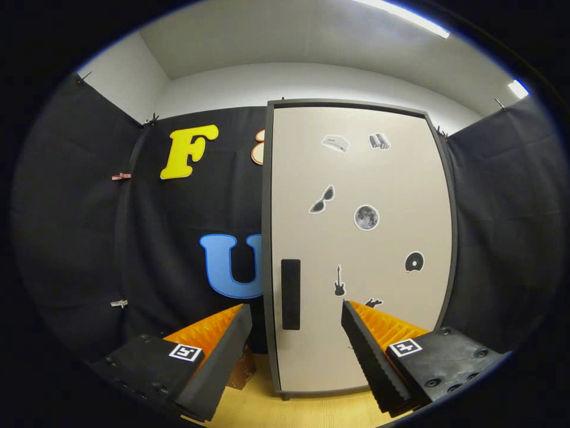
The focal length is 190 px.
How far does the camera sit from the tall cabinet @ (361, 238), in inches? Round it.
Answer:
I'd say 11 in.
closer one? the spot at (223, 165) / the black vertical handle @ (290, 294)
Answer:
the black vertical handle @ (290, 294)
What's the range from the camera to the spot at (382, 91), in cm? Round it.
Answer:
It's 111 cm away.
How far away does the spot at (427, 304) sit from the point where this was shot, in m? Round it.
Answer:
Somewhere near 0.25 m.
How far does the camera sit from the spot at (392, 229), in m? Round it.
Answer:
It's 0.29 m away.
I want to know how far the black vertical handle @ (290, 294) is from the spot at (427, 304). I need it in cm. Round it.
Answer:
Close to 26 cm.
